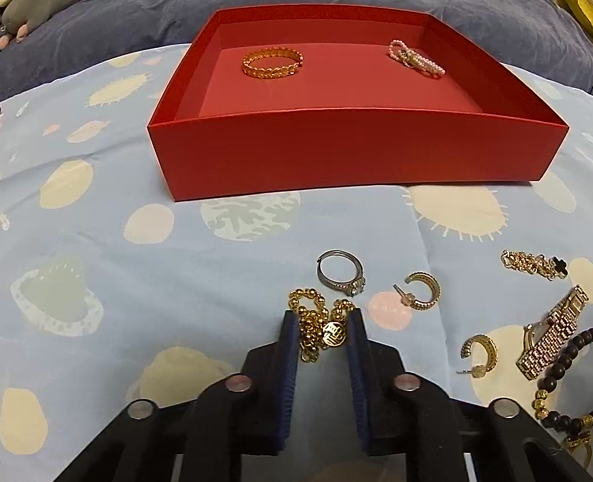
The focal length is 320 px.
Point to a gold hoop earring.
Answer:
[421, 290]

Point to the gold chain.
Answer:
(319, 324)

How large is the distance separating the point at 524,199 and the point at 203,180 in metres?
0.196

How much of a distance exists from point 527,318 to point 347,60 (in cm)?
27.2

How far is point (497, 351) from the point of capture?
0.116 metres

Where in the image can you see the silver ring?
(342, 275)

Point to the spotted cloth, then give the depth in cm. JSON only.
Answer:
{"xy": [77, 214], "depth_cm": 16.2}

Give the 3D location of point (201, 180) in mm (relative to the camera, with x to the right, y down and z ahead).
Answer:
(-48, -30, 157)

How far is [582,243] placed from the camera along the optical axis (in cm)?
15.2

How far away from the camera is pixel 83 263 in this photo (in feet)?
0.469

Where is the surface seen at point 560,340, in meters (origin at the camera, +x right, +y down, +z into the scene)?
(0.125, 0.048, 0.112)

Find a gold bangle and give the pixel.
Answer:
(272, 62)

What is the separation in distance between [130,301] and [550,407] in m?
0.195

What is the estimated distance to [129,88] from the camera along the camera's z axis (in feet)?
0.842

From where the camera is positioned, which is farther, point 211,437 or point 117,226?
point 117,226

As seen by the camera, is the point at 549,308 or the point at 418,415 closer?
the point at 418,415

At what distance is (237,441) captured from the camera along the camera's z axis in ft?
0.203

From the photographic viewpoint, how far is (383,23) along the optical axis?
29.1 cm

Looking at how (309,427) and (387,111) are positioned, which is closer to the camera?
(309,427)

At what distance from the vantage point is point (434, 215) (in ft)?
0.535

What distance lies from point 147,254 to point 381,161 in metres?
0.126

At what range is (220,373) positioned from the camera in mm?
115

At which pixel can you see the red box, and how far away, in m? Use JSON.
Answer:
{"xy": [355, 151], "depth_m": 0.153}
